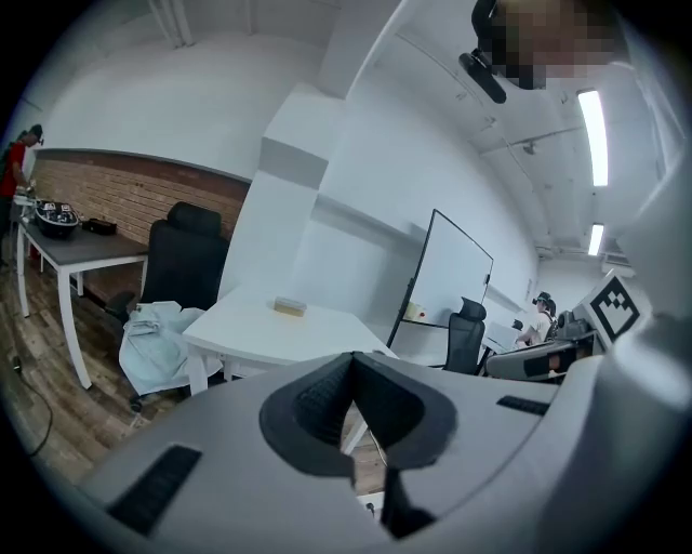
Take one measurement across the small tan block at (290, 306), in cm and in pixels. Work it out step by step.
Physical size ~ 15.7 cm
Endpoints: (272, 302), (304, 310)
Apparent size = sqrt((304 - 272)**2 + (310 - 302)**2) = 33 px
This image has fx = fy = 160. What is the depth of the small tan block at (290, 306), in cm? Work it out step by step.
Distance from the camera = focal length * physical size / apparent size = 160 * 15.7 / 33 = 76.1 cm
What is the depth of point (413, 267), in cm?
150.9
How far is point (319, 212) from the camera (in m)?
1.155
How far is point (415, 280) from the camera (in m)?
1.133
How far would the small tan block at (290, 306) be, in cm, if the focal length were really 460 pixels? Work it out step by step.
Distance from the camera = focal length * physical size / apparent size = 460 * 15.7 / 33 = 218.8 cm
